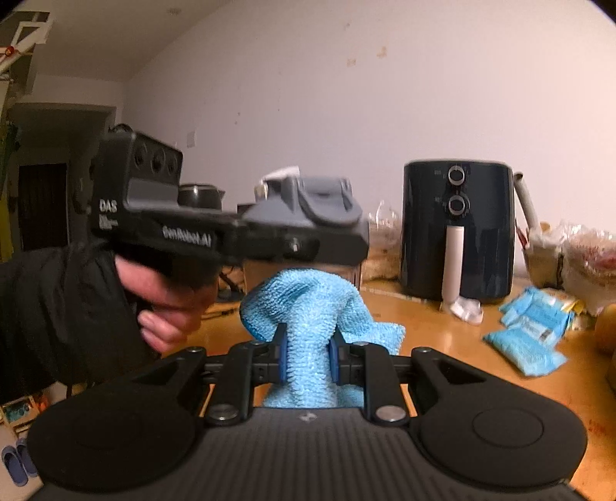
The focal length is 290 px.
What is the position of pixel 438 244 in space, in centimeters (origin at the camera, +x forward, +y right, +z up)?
(51.0, 25.4, 3.2)

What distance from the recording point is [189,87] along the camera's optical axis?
1.50 m

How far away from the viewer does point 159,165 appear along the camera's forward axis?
191mm

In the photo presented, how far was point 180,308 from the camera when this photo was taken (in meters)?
0.19

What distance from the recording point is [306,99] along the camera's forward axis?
3.599 feet

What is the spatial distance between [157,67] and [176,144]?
0.90 metres

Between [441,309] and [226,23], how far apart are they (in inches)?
74.78

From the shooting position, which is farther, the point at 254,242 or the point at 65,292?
the point at 65,292

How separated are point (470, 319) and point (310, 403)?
0.43 metres

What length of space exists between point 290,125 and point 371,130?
37.9cm

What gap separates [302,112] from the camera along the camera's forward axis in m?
1.12

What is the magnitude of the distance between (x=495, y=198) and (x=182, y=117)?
71.32 inches

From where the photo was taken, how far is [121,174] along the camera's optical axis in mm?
148

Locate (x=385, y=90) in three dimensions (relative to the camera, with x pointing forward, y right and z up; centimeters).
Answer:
(91.4, 29.7, 64.3)

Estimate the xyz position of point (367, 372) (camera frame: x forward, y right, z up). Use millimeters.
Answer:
(74, 17, -31)

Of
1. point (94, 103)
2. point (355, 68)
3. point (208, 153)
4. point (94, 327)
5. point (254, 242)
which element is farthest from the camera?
point (94, 103)

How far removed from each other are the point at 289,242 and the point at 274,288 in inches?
1.01

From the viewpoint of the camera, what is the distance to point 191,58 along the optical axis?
1.46 metres

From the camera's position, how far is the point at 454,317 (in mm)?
451

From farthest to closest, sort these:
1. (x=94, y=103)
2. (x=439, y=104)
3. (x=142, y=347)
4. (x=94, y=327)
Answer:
1. (x=94, y=103)
2. (x=439, y=104)
3. (x=142, y=347)
4. (x=94, y=327)

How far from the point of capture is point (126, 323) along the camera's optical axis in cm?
17.4

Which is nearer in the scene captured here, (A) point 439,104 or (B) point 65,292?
(B) point 65,292

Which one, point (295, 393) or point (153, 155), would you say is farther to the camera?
point (153, 155)
